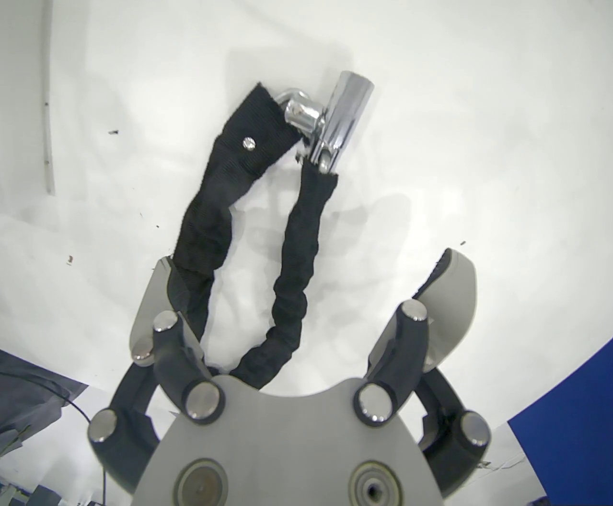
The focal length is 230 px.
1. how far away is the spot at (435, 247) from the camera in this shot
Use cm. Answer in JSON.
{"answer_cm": 16.3}
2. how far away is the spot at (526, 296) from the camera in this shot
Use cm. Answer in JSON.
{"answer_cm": 18.2}
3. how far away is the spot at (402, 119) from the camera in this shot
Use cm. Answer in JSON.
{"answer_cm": 12.4}
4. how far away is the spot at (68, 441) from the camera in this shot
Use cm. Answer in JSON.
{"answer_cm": 164.4}
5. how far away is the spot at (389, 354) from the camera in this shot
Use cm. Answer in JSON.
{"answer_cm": 7.4}
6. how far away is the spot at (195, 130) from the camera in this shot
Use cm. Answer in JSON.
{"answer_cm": 13.0}
